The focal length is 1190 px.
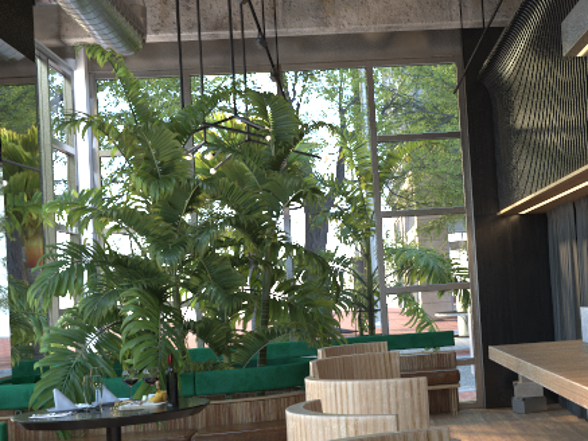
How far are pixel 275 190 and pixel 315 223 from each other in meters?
3.76

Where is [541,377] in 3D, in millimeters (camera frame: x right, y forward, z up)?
(790, 3758, -503)

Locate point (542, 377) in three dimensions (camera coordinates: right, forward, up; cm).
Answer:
(79, 373, -50)

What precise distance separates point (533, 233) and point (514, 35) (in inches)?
116

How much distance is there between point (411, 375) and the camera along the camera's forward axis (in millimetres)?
12005

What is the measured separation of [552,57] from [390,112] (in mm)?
4131

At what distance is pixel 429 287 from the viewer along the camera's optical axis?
12648 millimetres

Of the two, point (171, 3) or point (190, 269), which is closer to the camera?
point (190, 269)

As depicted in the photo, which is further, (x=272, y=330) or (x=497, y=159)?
(x=497, y=159)

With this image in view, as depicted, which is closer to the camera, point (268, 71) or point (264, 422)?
point (264, 422)

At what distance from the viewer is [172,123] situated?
986 cm

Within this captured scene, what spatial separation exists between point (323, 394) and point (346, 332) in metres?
9.75

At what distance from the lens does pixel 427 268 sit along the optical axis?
12.7m

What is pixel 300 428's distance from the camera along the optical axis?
88.3 inches

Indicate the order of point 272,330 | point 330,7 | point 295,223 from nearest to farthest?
point 272,330
point 330,7
point 295,223

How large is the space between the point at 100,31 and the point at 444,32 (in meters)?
4.36

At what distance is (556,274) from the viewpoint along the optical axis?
39.1 feet

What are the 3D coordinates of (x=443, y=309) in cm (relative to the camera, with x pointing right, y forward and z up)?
(159, 1269, -96)

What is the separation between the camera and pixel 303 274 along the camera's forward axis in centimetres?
1279

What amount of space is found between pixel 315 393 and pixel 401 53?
10.0 meters

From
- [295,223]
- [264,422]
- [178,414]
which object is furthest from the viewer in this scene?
[295,223]

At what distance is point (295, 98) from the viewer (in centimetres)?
1290

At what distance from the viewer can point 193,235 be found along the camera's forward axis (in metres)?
8.64
